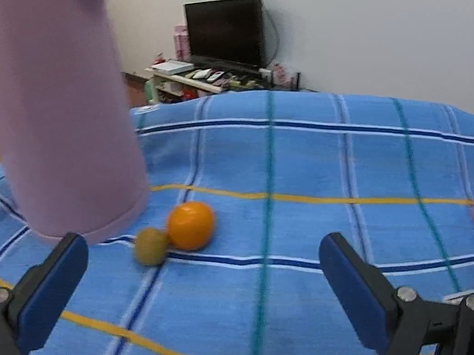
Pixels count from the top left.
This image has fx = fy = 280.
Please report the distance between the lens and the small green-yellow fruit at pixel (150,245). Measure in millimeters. 188 millimeters
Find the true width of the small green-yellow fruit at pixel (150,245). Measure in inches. 1.0 inches
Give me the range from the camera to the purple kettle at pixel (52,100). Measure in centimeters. 16.6 centimeters
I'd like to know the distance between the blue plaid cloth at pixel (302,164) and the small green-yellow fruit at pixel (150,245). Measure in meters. 0.160 meters
